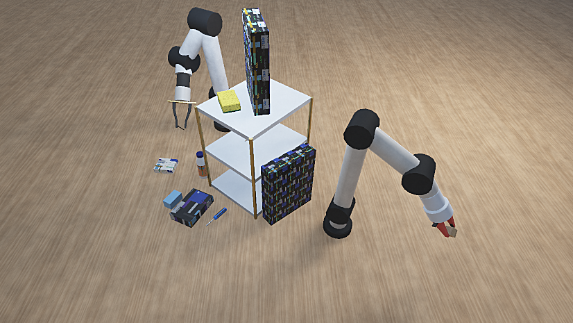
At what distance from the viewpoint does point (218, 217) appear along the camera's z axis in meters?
1.36

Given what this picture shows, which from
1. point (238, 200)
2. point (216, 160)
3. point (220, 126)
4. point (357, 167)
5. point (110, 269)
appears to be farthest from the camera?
point (220, 126)

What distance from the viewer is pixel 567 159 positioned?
5.508ft

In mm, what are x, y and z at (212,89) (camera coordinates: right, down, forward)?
(-359, -347, 1666)

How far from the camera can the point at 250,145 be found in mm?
1109

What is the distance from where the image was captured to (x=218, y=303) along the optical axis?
44.00 inches

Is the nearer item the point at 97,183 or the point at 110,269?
the point at 110,269

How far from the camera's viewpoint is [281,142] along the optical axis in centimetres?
139.0

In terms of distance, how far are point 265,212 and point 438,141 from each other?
1012mm

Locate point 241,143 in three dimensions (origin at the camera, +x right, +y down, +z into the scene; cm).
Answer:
(-18.0, -7.3, 138.1)

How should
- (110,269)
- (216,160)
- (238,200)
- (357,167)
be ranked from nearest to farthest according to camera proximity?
(357,167) < (110,269) < (238,200) < (216,160)

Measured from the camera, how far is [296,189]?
1321 mm

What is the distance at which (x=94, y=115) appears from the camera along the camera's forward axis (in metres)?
1.85

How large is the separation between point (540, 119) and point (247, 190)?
1709mm

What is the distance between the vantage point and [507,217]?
4.612 feet

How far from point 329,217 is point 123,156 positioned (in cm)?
101.8

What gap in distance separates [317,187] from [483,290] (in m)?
0.71

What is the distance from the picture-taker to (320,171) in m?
1.58

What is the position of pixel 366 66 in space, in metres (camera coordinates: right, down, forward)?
(0.551, -0.653, 2.345)

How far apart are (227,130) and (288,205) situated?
2.023 feet

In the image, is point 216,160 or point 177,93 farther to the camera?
point 216,160

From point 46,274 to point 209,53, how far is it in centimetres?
102.3

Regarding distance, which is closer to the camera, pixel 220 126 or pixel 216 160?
pixel 216 160
